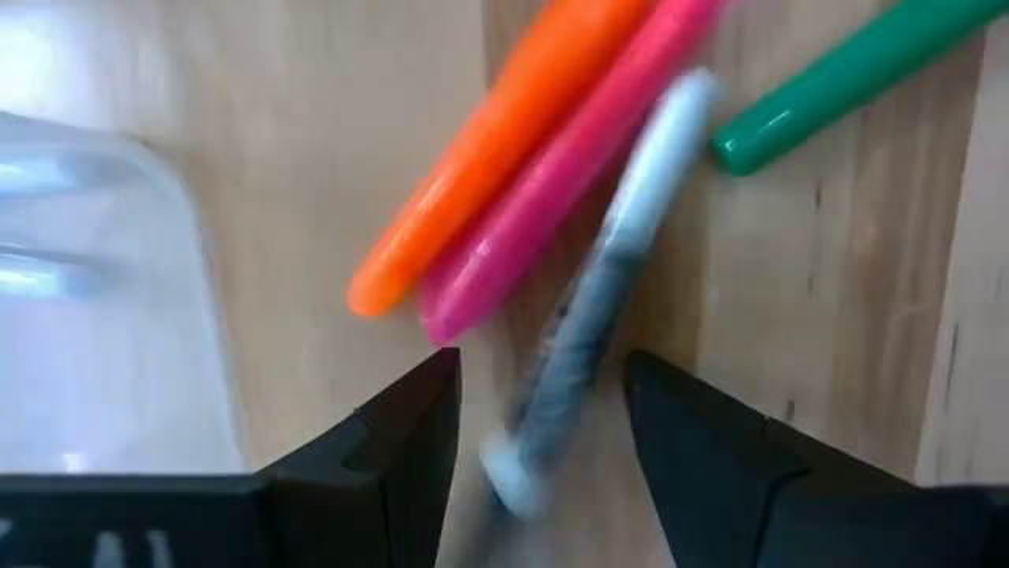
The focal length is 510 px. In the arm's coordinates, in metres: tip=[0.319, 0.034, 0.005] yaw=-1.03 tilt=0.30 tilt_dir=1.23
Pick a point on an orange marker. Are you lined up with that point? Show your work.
Orange marker: at (491, 142)
Going straight down, the gripper lands at: (555, 378)
Offset right in the picture: about -0.011 m
Offset up in the picture: about 0.048 m
Picture right, in the arm's axes = (cos(yaw), sin(yaw)) = (cos(-1.03), sin(-1.03)) = (0.515, -0.857)
Picture up, in the arm's axes = (-sin(yaw), cos(yaw)) = (0.857, 0.515)
Move = offset right * picture right + offset up * picture up = -0.011 * (0.515, -0.857) + 0.048 * (0.857, 0.515) = (0.035, 0.034) m
Goal = tip + move = (0.319, 0.034) + (0.035, 0.034) = (0.354, 0.068) m
Distance to move = sqrt(0.035^2 + 0.034^2) = 0.049 m
Lined up (within 0.02 m)? 0.049 >= 0.02, so no
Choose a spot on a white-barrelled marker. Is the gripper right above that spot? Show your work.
White-barrelled marker: at (607, 270)
Going straight down, the gripper lands at: (555, 378)
Offset right in the picture: about 0.011 m
Offset up in the picture: about 0.025 m
Picture right, in the arm's axes = (cos(yaw), sin(yaw)) = (cos(-1.03), sin(-1.03)) = (0.515, -0.857)
Picture up, in the arm's axes = (-sin(yaw), cos(yaw)) = (0.857, 0.515)
Move = offset right * picture right + offset up * picture up = 0.011 * (0.515, -0.857) + 0.025 * (0.857, 0.515) = (0.027, 0.003) m
Goal = tip + move = (0.319, 0.034) + (0.027, 0.003) = (0.346, 0.037) m
Distance to move = sqrt(0.027^2 + 0.003^2) = 0.027 m
Lined up (within 0.02 m)? 0.027 >= 0.02, so no
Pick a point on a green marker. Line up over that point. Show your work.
Green marker: at (853, 71)
Going straight down, the gripper lands at: (555, 378)
Offset right in the picture: about 0.051 m
Offset up in the picture: about 0.058 m
Picture right, in the arm's axes = (cos(yaw), sin(yaw)) = (cos(-1.03), sin(-1.03)) = (0.515, -0.857)
Picture up, in the arm's axes = (-sin(yaw), cos(yaw)) = (0.857, 0.515)
Move = offset right * picture right + offset up * picture up = 0.051 * (0.515, -0.857) + 0.058 * (0.857, 0.515) = (0.076, -0.014) m
Goal = tip + move = (0.319, 0.034) + (0.076, -0.014) = (0.395, 0.020) m
Distance to move = sqrt(0.076^2 + (-0.014)^2) = 0.077 m
Lined up before moving (within 0.02 m)? 0.077 >= 0.02, so no
